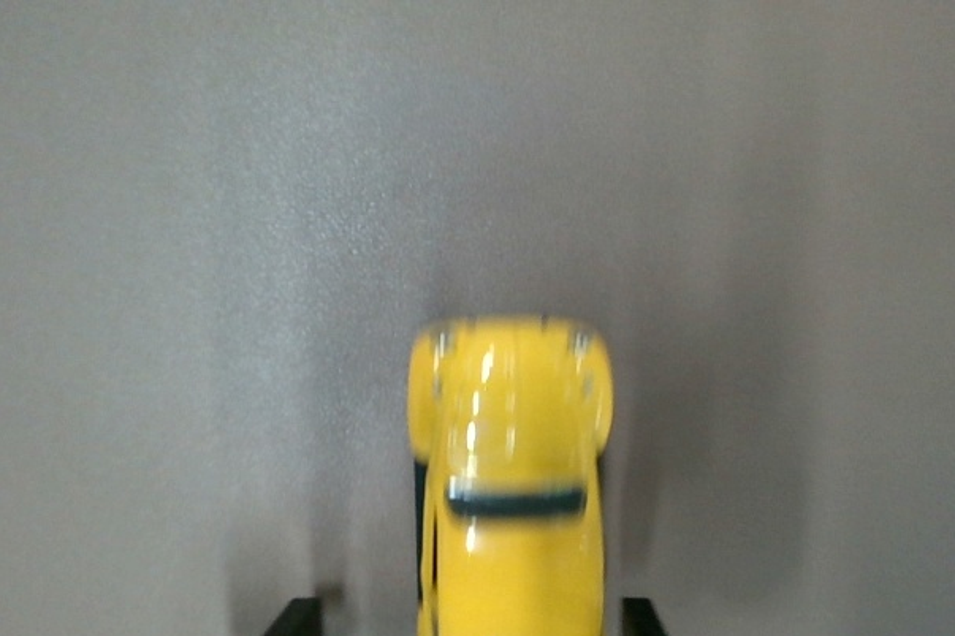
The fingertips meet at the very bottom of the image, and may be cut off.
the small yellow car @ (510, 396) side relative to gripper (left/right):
Right
